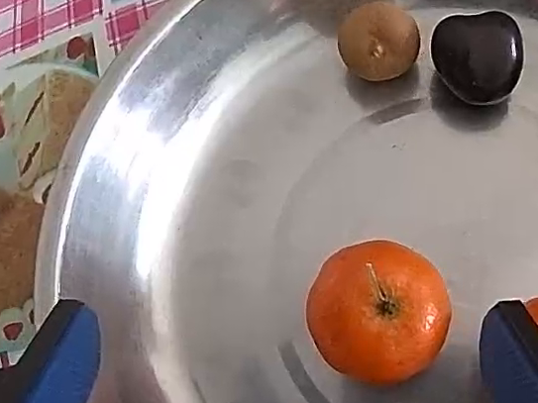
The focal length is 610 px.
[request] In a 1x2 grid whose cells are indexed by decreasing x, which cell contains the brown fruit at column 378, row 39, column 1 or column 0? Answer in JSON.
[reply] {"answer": "column 0"}
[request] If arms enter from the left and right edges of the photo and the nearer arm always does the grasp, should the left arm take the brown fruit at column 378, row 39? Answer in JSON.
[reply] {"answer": "no"}
